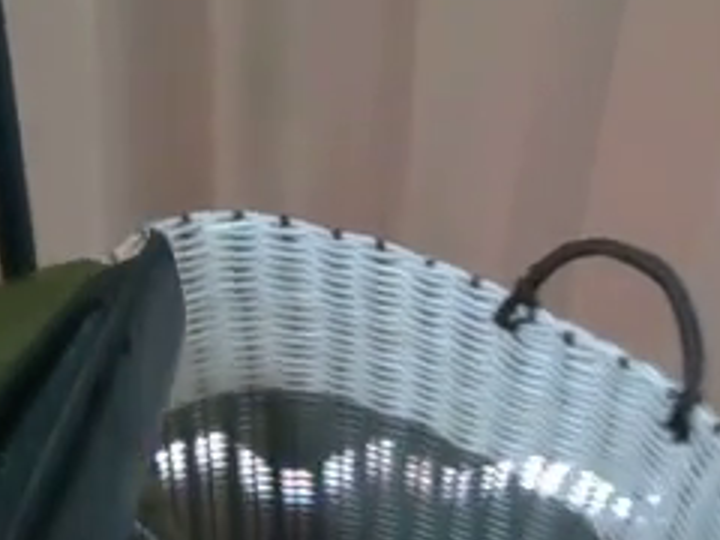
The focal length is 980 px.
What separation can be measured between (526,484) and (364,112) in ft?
1.341

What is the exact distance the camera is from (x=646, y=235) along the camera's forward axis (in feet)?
3.069

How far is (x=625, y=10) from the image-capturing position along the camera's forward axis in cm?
85.4

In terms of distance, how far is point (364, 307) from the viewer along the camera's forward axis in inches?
26.86

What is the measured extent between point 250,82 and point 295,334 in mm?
288

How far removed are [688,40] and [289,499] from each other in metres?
0.514

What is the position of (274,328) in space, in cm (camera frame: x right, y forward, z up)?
(-5.8, 71.0, -4.3)

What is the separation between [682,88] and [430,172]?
24.8 centimetres

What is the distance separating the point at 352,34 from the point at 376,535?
0.434m

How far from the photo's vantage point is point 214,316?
70.0 centimetres

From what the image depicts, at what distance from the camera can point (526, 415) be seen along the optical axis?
63.0 centimetres

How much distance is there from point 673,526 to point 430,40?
502 millimetres

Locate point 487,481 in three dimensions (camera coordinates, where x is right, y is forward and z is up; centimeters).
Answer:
(9.2, 68.0, -15.0)

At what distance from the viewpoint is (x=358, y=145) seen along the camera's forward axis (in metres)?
0.936

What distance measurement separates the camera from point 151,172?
3.069 ft

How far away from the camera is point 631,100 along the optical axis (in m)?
0.883

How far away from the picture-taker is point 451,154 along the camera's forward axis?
947mm

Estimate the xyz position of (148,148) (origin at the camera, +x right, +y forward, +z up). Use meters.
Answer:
(-0.188, 0.921, 0.109)
